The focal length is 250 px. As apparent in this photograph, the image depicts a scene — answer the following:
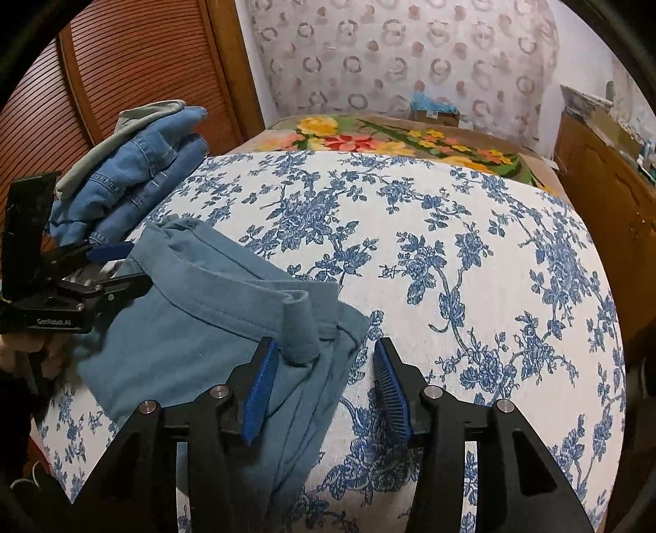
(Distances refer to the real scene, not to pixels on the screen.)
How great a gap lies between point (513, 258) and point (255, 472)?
24.2 centimetres

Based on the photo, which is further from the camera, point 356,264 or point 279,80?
point 279,80

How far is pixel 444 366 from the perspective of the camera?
5.36 inches

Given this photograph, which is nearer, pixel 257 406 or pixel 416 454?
pixel 257 406

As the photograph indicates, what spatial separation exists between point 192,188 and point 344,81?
69.21 inches

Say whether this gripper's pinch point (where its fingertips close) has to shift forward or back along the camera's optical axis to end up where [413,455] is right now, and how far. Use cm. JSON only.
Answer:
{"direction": "back", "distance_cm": 2.2}

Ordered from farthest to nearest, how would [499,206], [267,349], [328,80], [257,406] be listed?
1. [328,80]
2. [499,206]
3. [267,349]
4. [257,406]

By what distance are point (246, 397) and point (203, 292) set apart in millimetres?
122

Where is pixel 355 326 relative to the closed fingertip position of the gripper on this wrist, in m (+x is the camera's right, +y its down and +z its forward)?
(0.016, -0.009, 0.022)

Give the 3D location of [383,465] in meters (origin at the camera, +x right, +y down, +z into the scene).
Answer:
(0.030, 0.099, 0.107)

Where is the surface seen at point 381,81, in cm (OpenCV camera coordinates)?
(38.2, -140.1, 135.4)

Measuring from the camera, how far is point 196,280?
180mm

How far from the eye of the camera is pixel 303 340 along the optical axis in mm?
137

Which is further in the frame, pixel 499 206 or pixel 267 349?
pixel 499 206

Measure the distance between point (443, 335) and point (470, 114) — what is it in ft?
6.244

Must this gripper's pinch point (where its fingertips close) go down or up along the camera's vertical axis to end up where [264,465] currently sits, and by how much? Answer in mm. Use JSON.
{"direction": "down", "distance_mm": 62}

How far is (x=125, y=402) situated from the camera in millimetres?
123

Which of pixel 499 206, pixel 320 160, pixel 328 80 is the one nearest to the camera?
pixel 499 206

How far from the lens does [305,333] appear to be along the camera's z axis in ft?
0.449

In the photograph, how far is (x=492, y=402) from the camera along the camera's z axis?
0.379 feet

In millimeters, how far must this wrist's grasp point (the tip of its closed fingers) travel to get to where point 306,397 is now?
31

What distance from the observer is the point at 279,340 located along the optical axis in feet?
0.476

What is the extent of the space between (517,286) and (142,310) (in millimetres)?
311

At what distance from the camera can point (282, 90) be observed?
5.316 feet

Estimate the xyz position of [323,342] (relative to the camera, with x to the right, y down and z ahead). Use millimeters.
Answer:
(-2, 37, 148)

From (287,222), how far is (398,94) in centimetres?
179.7

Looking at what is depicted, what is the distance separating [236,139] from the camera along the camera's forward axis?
1.077 meters
